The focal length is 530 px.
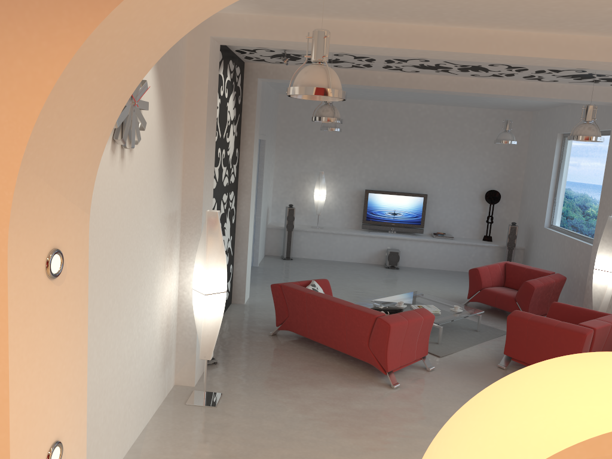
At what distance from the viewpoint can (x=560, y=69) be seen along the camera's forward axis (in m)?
6.12

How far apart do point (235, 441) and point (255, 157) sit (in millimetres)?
4496

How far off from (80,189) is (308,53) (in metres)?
4.95

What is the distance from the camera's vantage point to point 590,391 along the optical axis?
66.6 inches

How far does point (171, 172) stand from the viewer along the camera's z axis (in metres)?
4.56

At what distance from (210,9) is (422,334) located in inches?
190

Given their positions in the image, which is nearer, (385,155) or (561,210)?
(561,210)

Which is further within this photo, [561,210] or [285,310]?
[561,210]

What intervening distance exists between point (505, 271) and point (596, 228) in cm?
157

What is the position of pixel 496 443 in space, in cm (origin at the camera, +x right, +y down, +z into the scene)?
(61, 69, 170)

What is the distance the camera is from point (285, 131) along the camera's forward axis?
464 inches

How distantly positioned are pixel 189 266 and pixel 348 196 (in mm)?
7282

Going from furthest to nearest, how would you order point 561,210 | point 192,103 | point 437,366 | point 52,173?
1. point 561,210
2. point 437,366
3. point 192,103
4. point 52,173

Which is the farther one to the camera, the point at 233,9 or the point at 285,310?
the point at 285,310

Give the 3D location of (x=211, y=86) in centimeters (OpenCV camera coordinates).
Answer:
(-87, -131, 487)

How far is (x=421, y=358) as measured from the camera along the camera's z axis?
6.05 meters

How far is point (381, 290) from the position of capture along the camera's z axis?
9.33m

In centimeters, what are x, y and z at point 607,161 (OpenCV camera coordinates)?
(437, -98, 767)

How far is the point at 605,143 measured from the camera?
8.42 m

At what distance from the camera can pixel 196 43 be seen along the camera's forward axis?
470 centimetres

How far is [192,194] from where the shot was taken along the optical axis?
491 centimetres

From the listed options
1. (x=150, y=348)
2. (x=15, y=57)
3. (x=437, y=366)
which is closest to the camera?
(x=15, y=57)

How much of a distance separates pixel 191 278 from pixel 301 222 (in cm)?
713
